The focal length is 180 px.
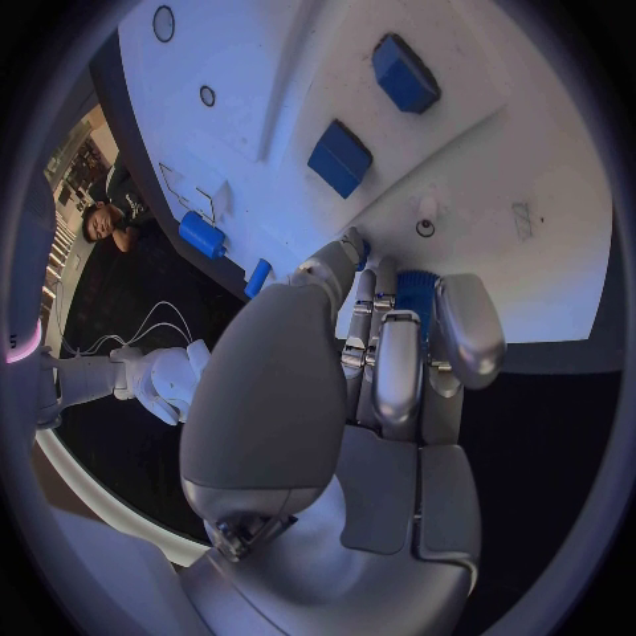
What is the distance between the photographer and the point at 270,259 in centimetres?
19.8

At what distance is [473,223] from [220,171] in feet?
0.586

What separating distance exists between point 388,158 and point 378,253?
0.066 m

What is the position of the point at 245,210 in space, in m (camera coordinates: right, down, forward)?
(-0.069, -0.080, 0.146)

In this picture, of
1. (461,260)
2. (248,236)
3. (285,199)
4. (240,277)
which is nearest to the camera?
(461,260)

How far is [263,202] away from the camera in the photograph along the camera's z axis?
5.10 inches

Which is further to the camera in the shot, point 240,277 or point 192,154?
point 240,277

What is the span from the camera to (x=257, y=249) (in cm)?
19.7

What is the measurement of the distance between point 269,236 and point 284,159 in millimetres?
83

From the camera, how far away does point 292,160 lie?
0.087m

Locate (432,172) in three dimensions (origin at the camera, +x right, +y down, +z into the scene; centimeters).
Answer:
(5.1, -5.3, 6.2)

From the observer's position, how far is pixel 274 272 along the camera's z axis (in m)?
0.219

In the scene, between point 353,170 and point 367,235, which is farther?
point 367,235

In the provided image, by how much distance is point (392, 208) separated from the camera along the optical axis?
9.0cm

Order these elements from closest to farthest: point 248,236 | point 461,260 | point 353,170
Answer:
point 353,170 → point 461,260 → point 248,236

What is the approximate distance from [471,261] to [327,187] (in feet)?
0.312

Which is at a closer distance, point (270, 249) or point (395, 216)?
point (395, 216)

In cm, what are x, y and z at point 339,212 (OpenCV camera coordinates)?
(1.2, -5.3, 10.5)

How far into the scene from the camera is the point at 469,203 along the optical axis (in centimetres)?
6.2

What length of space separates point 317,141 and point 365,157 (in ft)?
0.088

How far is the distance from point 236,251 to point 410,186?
227 millimetres

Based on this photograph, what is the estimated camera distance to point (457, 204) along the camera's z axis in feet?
0.219

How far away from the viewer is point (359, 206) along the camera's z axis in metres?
0.093
